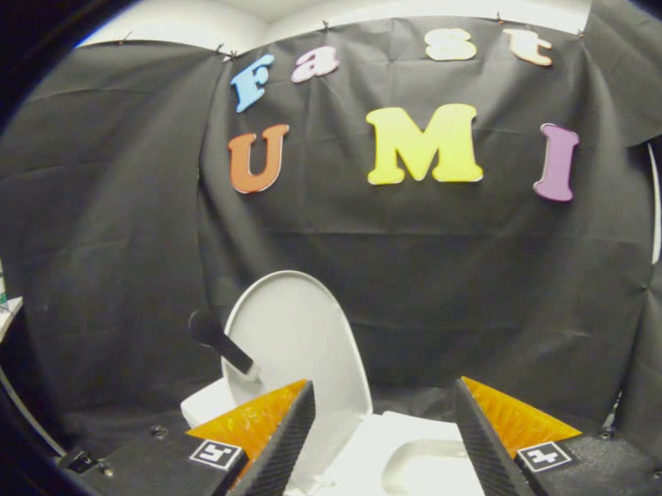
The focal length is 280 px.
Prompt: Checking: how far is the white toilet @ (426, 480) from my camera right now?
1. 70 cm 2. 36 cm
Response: 2

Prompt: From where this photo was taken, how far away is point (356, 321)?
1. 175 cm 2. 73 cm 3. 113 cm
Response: 3

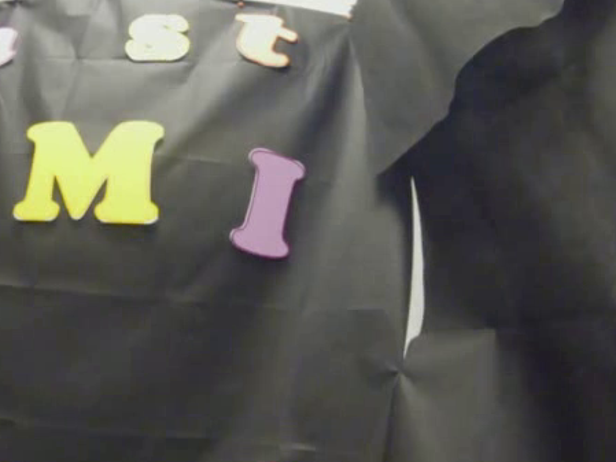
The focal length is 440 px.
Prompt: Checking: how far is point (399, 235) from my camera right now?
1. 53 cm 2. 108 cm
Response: 2

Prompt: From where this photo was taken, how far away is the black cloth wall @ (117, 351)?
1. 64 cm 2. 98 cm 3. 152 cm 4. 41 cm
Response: 2

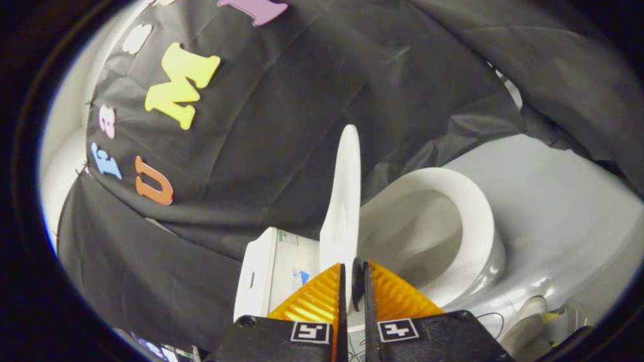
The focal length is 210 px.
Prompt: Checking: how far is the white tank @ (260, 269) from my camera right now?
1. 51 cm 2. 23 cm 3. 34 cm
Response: 1

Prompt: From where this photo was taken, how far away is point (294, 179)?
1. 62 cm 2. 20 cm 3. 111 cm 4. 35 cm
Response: 3

